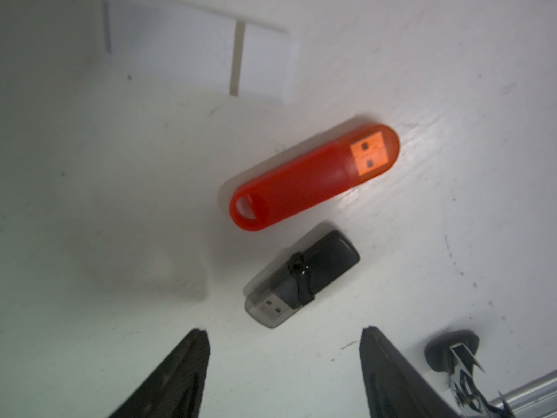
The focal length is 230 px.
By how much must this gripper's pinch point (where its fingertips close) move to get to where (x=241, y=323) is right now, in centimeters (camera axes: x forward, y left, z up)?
(2.4, 2.3, -0.5)

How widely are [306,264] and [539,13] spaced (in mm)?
110

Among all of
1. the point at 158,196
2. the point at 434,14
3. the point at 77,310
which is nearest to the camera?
the point at 434,14

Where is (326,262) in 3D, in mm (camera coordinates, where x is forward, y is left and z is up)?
(96, -20, -21)

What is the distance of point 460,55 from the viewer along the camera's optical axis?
0.241 feet

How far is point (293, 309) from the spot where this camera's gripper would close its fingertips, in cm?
1.3

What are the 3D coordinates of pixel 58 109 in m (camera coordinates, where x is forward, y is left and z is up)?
(0.078, 0.071, 0.030)

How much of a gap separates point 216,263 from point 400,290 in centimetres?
9.0

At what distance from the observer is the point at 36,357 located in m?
0.123

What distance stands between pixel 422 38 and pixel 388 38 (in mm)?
11

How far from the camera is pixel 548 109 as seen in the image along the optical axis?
0.081 meters

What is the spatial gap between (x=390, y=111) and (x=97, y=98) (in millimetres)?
97

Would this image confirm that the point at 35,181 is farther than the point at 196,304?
No

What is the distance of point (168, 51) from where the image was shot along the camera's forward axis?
7.2cm

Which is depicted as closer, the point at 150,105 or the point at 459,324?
the point at 150,105

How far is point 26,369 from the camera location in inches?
4.97

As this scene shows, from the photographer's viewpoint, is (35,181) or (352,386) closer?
(35,181)

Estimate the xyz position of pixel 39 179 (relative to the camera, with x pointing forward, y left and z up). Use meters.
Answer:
(0.087, 0.085, 0.010)

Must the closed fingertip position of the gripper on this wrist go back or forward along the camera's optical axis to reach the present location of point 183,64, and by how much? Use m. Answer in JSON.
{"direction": "back", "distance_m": 0.023}

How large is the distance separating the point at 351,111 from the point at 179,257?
0.088 meters

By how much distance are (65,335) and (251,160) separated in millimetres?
123

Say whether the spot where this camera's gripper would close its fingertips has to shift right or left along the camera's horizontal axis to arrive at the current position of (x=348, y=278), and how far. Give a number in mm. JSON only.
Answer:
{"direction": "right", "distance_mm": 29}

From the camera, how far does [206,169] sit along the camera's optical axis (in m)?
0.087

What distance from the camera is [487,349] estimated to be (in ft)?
0.445

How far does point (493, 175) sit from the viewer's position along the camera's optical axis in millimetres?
91

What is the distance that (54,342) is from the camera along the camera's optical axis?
0.119m

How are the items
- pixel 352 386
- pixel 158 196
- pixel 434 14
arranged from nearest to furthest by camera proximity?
pixel 434 14, pixel 158 196, pixel 352 386
